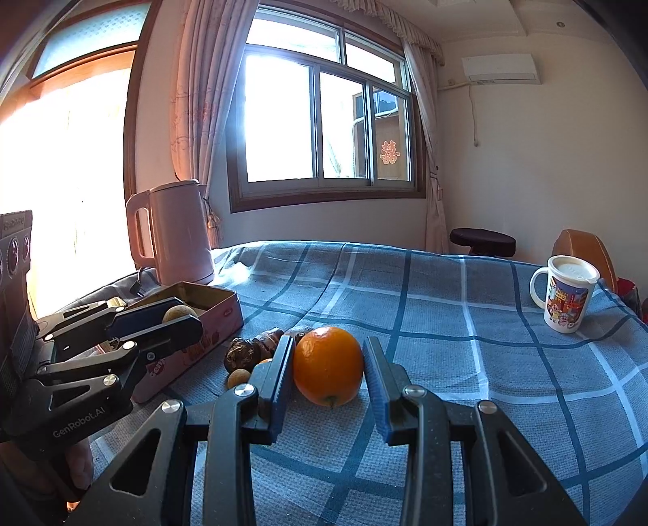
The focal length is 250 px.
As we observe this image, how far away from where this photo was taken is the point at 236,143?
3.565 ft

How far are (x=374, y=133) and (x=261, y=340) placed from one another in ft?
6.308

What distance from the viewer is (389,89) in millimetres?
1654

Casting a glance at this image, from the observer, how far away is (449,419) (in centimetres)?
6.2

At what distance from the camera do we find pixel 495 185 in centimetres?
183.5

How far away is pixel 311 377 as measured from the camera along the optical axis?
0.334 feet

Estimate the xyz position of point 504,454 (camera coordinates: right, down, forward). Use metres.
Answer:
(0.052, 0.052, 0.045)

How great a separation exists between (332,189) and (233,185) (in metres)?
0.684

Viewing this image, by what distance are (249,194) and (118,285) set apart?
956 mm

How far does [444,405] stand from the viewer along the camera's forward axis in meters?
0.067

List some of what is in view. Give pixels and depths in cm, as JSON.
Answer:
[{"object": "open tin", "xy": [219, 308], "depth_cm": 29.1}]

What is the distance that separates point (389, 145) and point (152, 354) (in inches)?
89.96

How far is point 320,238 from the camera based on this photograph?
1.580 metres

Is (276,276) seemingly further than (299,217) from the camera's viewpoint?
No

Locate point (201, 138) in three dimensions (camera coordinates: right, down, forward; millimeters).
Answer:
(-560, -625, 881)

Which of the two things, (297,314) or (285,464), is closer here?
(285,464)

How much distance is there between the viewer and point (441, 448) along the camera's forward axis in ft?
0.162

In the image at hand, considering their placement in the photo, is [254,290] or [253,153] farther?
[253,153]
